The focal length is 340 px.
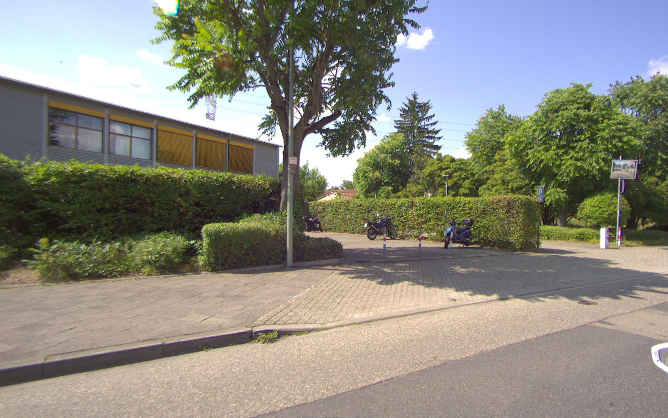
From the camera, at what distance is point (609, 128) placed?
18819mm

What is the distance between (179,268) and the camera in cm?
754

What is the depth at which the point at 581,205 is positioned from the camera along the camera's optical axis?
64.3ft

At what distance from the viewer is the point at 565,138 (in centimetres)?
2031

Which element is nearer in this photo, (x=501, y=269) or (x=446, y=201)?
(x=501, y=269)

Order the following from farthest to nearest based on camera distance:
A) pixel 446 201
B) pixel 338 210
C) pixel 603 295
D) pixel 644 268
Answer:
pixel 338 210, pixel 446 201, pixel 644 268, pixel 603 295

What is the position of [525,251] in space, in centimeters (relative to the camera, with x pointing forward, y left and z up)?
(1279, -706, -144)

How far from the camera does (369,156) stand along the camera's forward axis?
34.4 metres

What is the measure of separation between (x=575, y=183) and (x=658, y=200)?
685 centimetres

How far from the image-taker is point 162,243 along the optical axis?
7.72 metres

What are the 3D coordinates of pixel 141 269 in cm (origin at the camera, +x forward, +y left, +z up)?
(737, 421, -120)

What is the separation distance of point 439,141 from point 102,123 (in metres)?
44.8

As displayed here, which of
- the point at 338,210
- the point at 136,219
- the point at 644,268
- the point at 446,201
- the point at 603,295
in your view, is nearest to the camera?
the point at 603,295

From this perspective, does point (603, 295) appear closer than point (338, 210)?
Yes

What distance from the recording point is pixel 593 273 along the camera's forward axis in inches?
356

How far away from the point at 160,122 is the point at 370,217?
14.7m

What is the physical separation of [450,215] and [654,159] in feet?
54.7

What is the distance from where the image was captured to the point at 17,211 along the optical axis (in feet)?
24.6

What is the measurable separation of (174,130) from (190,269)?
1835cm

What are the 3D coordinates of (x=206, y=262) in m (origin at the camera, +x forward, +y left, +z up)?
(7.80, 2.96, -1.11)

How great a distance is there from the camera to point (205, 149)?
24.8 meters

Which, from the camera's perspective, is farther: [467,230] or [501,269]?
[467,230]

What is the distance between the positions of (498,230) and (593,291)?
25.4 ft
